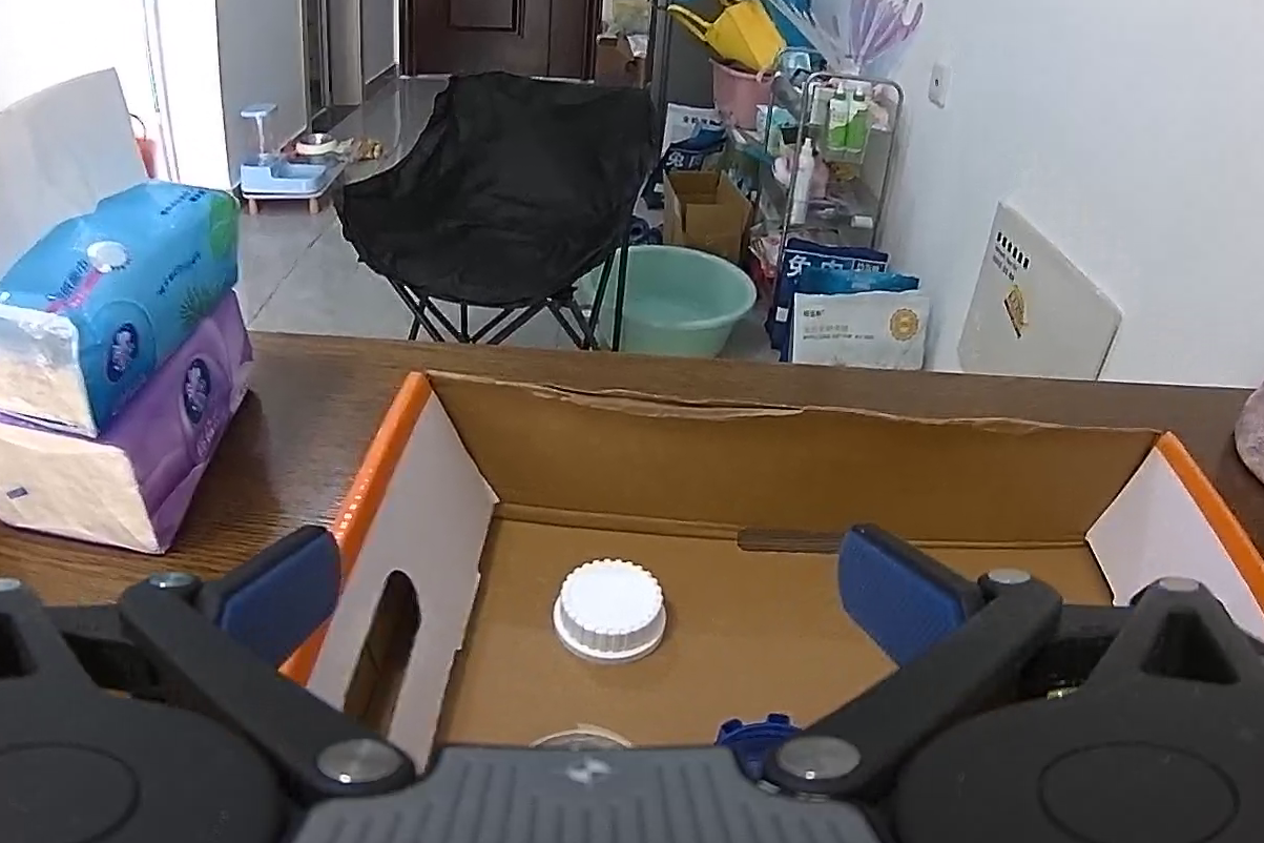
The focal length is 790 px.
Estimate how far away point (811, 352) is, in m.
1.546
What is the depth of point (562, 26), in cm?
424.0
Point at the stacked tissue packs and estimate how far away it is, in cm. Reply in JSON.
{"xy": [103, 364], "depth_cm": 24.9}
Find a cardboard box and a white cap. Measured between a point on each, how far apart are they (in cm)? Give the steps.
Cardboard box: pixel (807, 448), depth ~ 29.9 cm
White cap: pixel (609, 611), depth ~ 26.5 cm
Offset across the image ~ 9.4 cm
Depth offset = 29.9 - 26.5 = 3.4 cm
Straight-line distance = sqrt(offset across the image**2 + depth offset**2) = sqrt(9.4**2 + 3.4**2) = 10.0 cm
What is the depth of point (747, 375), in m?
0.435
